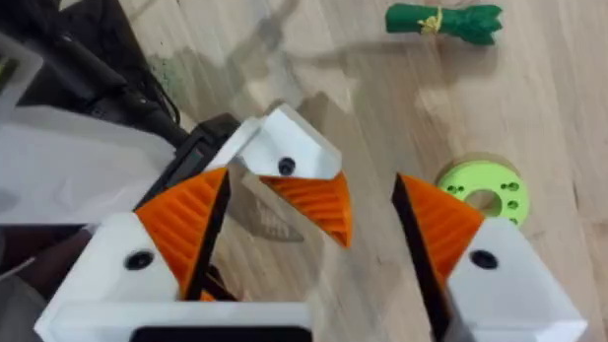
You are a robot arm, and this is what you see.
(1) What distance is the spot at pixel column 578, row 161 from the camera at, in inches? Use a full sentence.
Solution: The camera is separated from the spot at pixel column 578, row 161 by 13.5 in.
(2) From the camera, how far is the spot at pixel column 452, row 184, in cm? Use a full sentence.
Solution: From the viewpoint of this photo, the spot at pixel column 452, row 184 is 35.3 cm away.
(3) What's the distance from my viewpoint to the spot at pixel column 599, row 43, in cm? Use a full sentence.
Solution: The camera is separated from the spot at pixel column 599, row 43 by 31.1 cm.
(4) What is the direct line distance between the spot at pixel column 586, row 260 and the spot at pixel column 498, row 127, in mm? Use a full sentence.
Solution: The spot at pixel column 586, row 260 and the spot at pixel column 498, row 127 sit about 174 mm from each other.
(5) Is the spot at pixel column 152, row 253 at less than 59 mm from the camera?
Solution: No
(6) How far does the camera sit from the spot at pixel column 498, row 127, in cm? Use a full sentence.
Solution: Relative to the camera, the spot at pixel column 498, row 127 sits at a depth of 34.7 cm.
